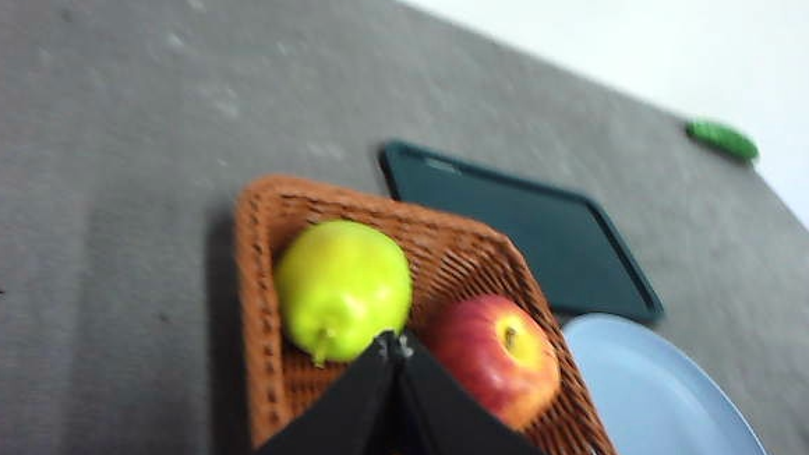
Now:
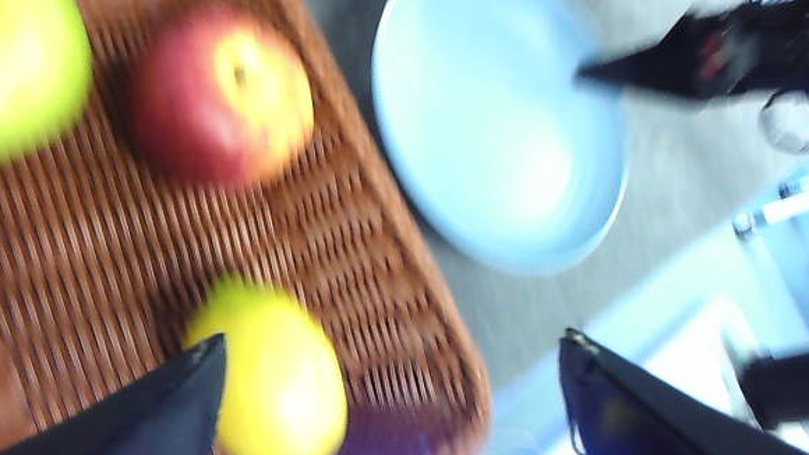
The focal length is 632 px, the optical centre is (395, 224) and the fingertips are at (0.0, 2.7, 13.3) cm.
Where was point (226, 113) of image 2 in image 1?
[501, 360]
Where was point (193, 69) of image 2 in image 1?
[481, 324]
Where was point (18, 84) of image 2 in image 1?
[376, 307]
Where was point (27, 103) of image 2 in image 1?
[377, 323]
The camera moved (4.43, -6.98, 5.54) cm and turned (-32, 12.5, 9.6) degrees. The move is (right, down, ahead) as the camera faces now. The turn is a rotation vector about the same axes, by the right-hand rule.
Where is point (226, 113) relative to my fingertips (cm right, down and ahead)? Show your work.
Same point in image 1: (501, 360)
Lens distortion: small
Corrected for the turn = (501, 360) rotated by (32, -12.5, -9.6) degrees = (351, -12)
Shift in x = 351 - 226 = 125 px
Pixels from centre = 351 - 395 = -44 px
Depth = (focal length × move right - pixels from centre × move ahead) / shift = (632 × 4.43 - (-44) × 5.54) / 125 = (2799.76 - (-243.76)) / 125 = 3043.52 / 125 = 24.3 cm
Right of the camera = (x - centre x) × depth / focal length = (226 - 395) × 24.3 / 632 = -6.5 cm
Down from the camera = (y - centre y) × depth / focal length = (113 - 224) × 24.3 / 632 = -4.3 cm
Offset = (right, down, depth) - fingertips = (-6.5, -4.3, 24.3) - (0.0, 2.7, 13.3) = (-6.5, -7.0, 11.0) cm
Between the fingers? no
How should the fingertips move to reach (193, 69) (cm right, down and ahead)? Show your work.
Same point in image 1: (481, 324)
Lens distortion: small
Corrected for the turn = (481, 324) rotated by (32, -12.5, -9.6) degrees = (325, -49)
Shift in x = 325 - 193 = 132 px
Pixels from centre = 325 - 395 = -70 px
Depth = (focal length × move right - pixels from centre × move ahead) / shift = (632 × 4.43 - (-70) × 5.54) / 132 = (2799.76 - (-387.8)) / 132 = 3187.56 / 132 = 24.1 cm
Right of the camera = (x - centre x) × depth / focal length = (193 - 395) × 24.1 / 632 = -7.7 cm
Down from the camera = (y - centre y) × depth / focal length = (69 - 224) × 24.1 / 632 = -5.9 cm
Offset = (right, down, depth) - fingertips = (-7.7, -5.9, 24.1) - (0.0, 2.7, 13.3) = (-7.7, -8.6, 10.8) cm
Between the fingers? no
